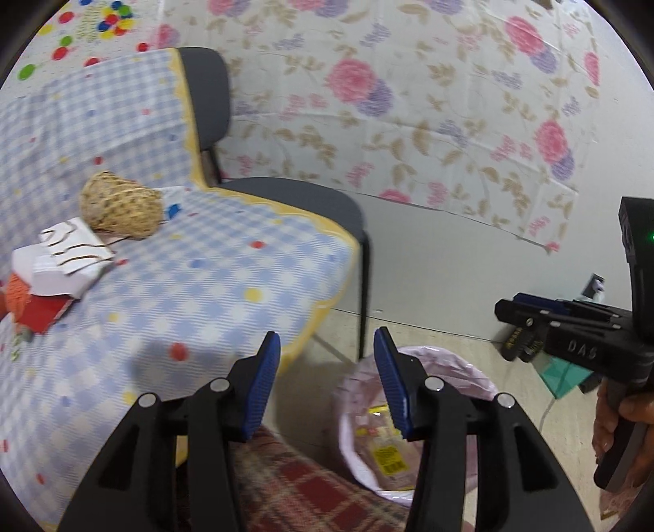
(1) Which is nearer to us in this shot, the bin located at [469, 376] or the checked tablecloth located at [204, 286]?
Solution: The checked tablecloth.
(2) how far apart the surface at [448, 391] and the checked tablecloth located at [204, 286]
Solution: 21.2 cm.
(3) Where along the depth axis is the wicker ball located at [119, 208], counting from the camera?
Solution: 24.2 cm.
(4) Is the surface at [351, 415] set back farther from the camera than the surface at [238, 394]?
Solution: Yes.
